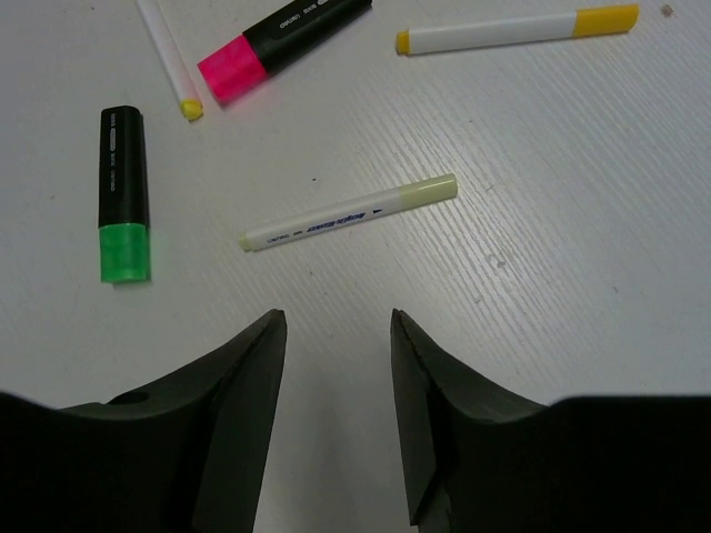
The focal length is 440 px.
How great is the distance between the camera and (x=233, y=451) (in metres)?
0.09

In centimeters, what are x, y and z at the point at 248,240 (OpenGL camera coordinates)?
(-6.0, 1.8, -24.2)

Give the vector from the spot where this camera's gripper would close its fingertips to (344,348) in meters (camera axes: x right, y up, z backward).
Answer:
(0.000, -0.024, -0.088)

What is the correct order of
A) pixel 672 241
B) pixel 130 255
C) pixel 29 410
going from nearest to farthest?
pixel 29 410 → pixel 672 241 → pixel 130 255

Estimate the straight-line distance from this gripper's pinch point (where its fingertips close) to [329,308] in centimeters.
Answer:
9.1

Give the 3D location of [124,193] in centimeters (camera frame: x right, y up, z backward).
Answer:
(-13.3, 4.6, -24.9)

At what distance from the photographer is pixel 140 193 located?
25.4 cm

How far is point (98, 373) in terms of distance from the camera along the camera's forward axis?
0.26 meters

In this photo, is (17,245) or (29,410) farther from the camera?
(17,245)

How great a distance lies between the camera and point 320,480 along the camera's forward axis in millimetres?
235

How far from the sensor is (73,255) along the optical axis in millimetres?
268

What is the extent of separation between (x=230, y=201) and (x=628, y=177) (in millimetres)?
216

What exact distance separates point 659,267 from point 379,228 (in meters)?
0.14

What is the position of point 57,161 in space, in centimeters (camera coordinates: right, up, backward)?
(-19.1, 7.1, -27.5)

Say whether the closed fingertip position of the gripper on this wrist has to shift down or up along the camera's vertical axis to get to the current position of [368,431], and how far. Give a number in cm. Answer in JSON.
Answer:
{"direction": "down", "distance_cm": 6.8}

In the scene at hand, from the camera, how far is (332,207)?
0.774ft

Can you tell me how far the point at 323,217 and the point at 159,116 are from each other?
0.13m

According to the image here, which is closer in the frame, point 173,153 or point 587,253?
point 587,253

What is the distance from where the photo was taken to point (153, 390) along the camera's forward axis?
0.266ft

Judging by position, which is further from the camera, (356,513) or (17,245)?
(17,245)

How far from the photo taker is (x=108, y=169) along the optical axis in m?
0.25

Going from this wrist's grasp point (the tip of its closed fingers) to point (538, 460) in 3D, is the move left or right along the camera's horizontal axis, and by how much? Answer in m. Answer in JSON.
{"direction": "right", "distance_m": 0.024}

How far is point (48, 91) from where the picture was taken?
27.9 centimetres

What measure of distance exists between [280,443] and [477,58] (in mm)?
239

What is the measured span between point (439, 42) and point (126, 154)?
0.19m

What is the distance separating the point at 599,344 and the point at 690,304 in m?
0.05

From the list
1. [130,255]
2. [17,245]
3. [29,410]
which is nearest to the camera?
[29,410]
